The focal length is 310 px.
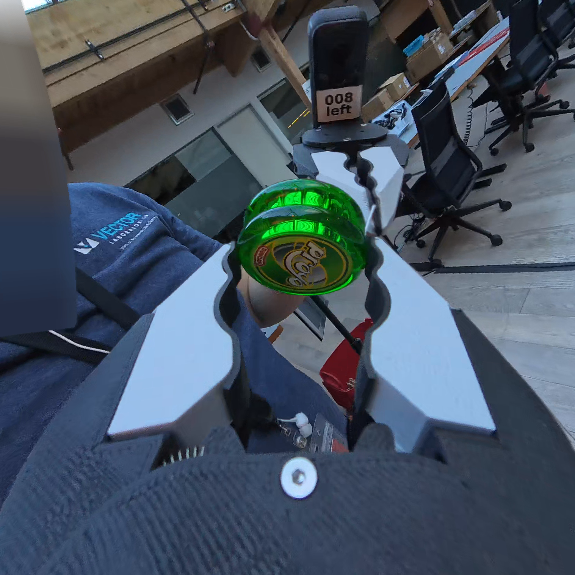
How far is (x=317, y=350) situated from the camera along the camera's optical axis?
2.355 m

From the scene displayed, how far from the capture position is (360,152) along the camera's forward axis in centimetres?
22.1

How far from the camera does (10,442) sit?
0.735 feet

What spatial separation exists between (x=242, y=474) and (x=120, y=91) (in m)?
5.974

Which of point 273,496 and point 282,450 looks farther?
point 282,450

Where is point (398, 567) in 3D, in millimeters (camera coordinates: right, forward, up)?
(15, 43, -37)

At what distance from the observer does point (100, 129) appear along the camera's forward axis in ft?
15.252

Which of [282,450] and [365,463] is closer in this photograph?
[365,463]

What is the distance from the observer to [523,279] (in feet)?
5.007

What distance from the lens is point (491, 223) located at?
2.030 m

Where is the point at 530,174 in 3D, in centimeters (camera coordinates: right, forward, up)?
(182.7, 212.4, 86.0)

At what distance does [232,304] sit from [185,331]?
0.025m

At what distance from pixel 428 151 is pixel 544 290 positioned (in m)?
0.934

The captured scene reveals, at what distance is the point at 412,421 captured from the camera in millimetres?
65

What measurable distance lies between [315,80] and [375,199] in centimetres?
13.6

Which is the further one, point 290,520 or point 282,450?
point 282,450

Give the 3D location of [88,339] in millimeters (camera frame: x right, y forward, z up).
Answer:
(-168, 275, -41)

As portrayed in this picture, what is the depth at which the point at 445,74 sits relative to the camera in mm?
2625

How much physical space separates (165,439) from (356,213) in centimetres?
10.6

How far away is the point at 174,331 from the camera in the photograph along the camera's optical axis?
8.6 centimetres

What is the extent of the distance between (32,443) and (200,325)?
0.741 feet
